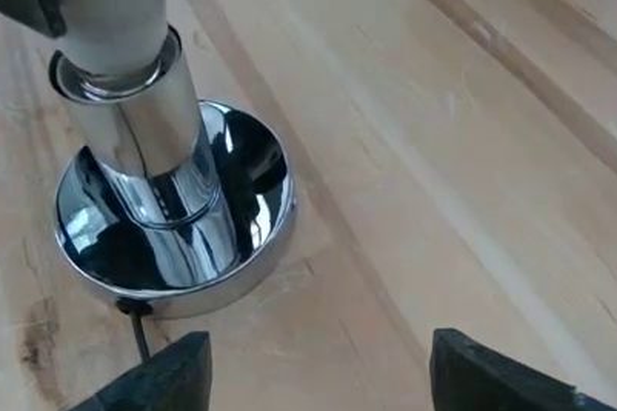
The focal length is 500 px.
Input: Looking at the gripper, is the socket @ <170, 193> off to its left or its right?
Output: left
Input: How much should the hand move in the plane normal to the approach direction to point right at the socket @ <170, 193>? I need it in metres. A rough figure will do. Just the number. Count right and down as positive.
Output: -0.05, -0.02
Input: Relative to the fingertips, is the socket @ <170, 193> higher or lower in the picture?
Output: higher
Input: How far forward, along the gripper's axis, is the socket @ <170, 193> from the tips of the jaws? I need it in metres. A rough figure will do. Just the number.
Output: 0.08
